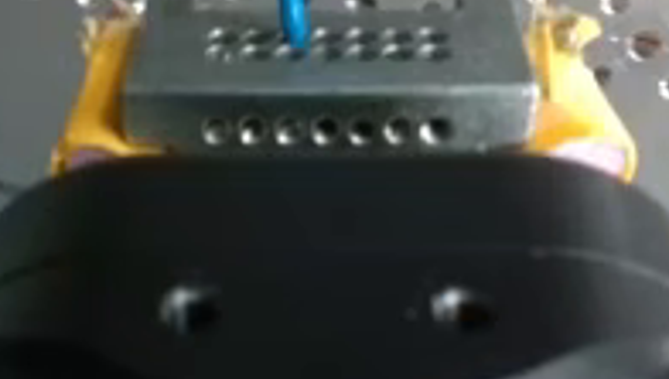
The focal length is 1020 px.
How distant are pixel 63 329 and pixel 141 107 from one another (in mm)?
51

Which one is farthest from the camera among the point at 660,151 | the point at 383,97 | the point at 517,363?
the point at 660,151

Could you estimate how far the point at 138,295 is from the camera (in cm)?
7.7

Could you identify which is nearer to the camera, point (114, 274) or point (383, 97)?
point (114, 274)

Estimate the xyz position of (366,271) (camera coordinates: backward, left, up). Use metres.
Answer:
(-0.080, -0.003, -0.006)

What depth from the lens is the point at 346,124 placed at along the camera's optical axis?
0.122 metres

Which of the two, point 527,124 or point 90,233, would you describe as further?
point 527,124

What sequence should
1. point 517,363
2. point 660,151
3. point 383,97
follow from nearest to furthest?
point 517,363
point 383,97
point 660,151

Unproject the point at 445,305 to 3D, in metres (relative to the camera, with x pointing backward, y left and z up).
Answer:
(-0.077, -0.008, -0.009)

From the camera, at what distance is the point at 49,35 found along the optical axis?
336 millimetres

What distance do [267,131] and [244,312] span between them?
0.050 meters

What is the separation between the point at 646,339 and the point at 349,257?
0.023 m

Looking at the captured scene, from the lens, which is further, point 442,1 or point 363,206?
point 442,1

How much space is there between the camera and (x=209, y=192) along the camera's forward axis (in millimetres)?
88

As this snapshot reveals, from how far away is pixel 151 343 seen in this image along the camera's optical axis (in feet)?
0.238

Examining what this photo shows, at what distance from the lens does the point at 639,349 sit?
7.5 cm

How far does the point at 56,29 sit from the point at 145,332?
280 millimetres

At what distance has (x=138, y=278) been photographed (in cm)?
7.9

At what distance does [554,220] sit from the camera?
0.086 m

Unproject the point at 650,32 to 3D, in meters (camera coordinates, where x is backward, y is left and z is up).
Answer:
(-0.288, -0.086, 0.043)

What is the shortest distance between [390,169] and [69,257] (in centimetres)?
2.9

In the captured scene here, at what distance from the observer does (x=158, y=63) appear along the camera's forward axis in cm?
12.5

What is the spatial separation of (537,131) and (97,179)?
5.9 cm
